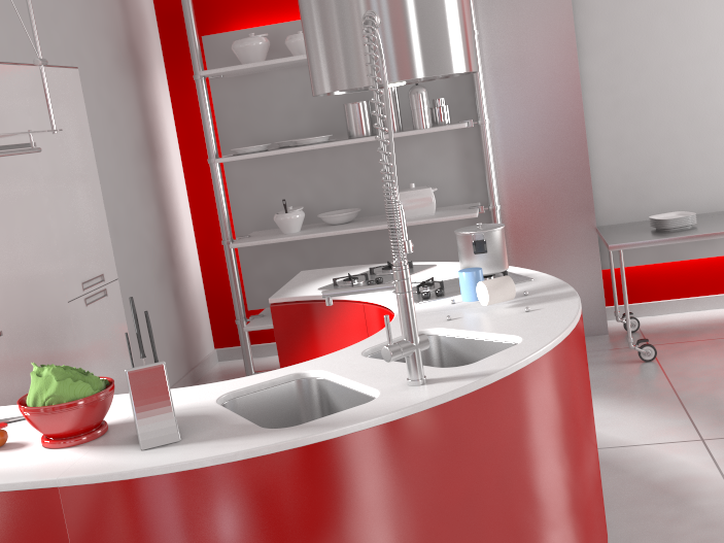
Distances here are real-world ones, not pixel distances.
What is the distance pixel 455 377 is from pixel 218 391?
0.65 m

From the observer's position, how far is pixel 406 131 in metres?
5.17

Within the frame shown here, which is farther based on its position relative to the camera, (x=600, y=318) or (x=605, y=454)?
(x=600, y=318)

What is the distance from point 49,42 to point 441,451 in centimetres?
345

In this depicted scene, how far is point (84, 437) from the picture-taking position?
2191mm

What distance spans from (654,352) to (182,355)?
2.91 metres

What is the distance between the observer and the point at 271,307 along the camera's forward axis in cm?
372

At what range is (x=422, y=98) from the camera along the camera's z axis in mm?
5154

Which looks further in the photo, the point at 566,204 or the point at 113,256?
the point at 566,204

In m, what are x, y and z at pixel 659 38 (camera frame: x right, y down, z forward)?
(1.77, -1.38, 5.38)

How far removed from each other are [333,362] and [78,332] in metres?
2.43

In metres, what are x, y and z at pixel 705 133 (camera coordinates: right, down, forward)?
(2.06, -0.83, 5.44)

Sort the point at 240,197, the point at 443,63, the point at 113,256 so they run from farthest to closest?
the point at 240,197
the point at 113,256
the point at 443,63

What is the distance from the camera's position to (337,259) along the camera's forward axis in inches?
234

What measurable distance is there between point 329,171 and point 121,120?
132cm

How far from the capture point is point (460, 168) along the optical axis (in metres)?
5.70

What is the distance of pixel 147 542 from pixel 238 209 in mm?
4123

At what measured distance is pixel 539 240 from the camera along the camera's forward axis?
5641 mm

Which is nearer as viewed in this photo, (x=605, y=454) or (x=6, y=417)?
(x=6, y=417)

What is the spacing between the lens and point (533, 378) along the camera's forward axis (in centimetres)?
238

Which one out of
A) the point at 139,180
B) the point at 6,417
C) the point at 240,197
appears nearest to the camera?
the point at 6,417

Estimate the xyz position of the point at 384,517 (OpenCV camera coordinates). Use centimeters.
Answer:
(5, 56, 210)

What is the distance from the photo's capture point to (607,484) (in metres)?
3.58
